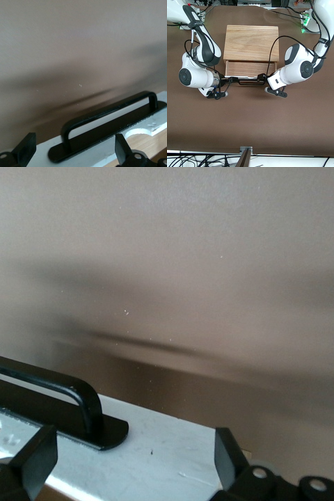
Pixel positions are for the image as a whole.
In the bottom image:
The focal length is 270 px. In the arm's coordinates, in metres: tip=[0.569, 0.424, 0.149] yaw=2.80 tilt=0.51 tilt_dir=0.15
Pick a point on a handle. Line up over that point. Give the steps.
Handle: pixel (22, 376)
Going straight down, the gripper lands at: (204, 348)
Offset right in the image: about -0.098 m
Offset up in the image: about 0.016 m, ignoring height (the point only appears below the landing spot because of the viewpoint)
Image right, in the arm's axes = (cos(yaw), sin(yaw)) = (cos(2.80), sin(2.80)) = (-0.942, 0.335)
Image up, in the arm's axes = (-sin(yaw), cos(yaw)) = (-0.335, -0.942)
Move = offset right * image right + offset up * image up = -0.098 * (-0.942, 0.335) + 0.016 * (-0.335, -0.942) = (0.087, -0.048) m
New position = tip + move = (0.569, 0.424) + (0.087, -0.048) = (0.656, 0.376) m
Length of the move = sqrt(0.087^2 + (-0.048)^2) = 0.099 m
Lined up to begin with (within 0.02 m)? 0.099 >= 0.02, so no
